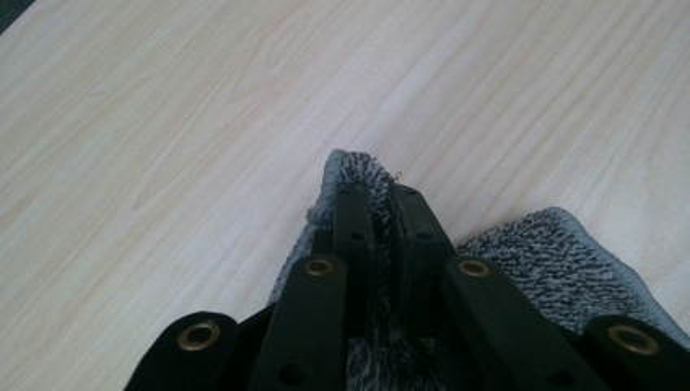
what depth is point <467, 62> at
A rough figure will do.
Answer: ~17 centimetres
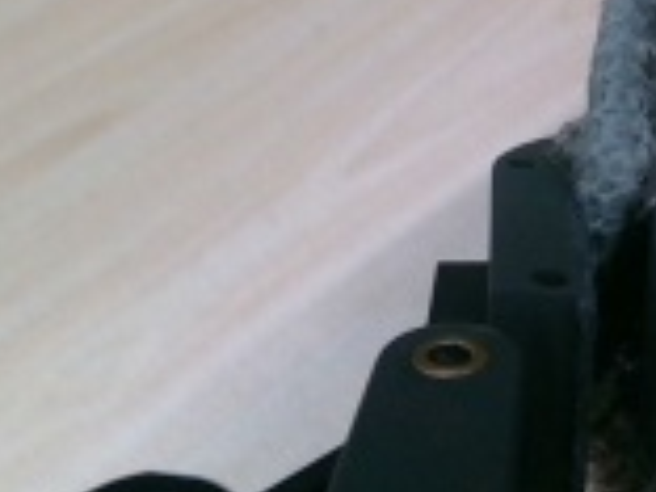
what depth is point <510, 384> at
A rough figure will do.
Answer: ~7 centimetres
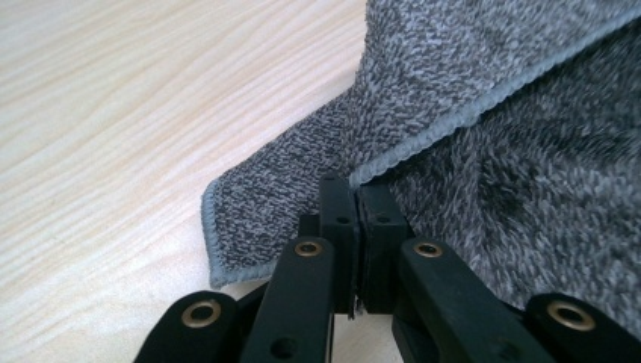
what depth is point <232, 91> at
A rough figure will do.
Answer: ~19 centimetres
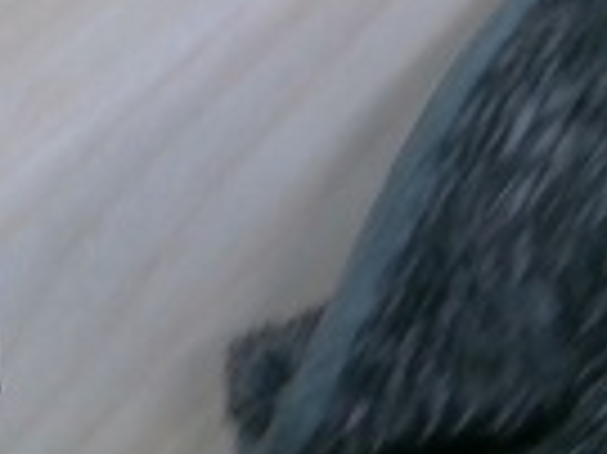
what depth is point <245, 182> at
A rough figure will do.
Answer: ~17 centimetres
